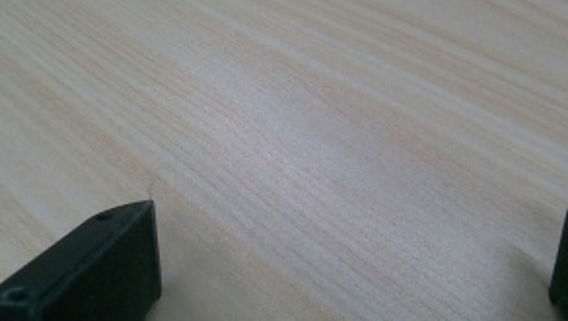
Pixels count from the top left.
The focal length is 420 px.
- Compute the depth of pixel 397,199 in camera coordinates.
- 107 mm.
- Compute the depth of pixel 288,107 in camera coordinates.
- 124 mm.
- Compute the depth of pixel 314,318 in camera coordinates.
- 94 mm.
